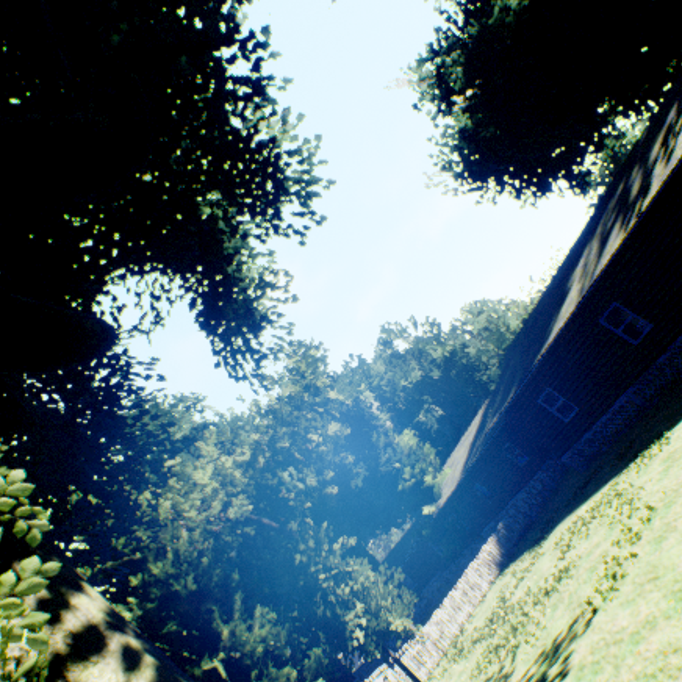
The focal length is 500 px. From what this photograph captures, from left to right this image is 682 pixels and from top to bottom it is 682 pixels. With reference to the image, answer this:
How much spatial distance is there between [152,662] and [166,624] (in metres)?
30.6

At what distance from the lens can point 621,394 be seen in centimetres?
1940

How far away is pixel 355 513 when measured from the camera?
125 ft

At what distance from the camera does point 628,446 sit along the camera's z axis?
670 inches

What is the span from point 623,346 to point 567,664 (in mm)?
13572

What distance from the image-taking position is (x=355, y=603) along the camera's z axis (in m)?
14.5

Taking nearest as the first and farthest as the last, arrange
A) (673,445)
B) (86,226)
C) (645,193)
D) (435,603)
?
1. (673,445)
2. (645,193)
3. (86,226)
4. (435,603)

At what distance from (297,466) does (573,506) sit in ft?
74.4

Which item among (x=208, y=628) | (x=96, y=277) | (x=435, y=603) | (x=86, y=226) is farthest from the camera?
(x=435, y=603)

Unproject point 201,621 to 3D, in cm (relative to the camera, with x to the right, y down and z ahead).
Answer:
(-851, 1728, 2934)

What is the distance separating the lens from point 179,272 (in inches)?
928

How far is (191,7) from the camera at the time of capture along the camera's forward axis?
37.9 ft

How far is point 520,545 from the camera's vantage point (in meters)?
22.8

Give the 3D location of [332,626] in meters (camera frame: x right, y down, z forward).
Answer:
(-0.24, 8.61, 14.18)

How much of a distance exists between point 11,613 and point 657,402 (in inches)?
845

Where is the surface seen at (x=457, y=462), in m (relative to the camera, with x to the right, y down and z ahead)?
(8.89, 9.35, 36.71)

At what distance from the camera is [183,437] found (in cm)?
5661

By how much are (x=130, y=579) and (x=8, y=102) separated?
88.8ft

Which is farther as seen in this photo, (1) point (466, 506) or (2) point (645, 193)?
(1) point (466, 506)

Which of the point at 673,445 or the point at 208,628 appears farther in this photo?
the point at 208,628

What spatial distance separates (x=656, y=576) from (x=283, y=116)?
15.9 metres

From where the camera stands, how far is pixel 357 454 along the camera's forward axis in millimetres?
38070

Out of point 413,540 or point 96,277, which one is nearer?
point 96,277
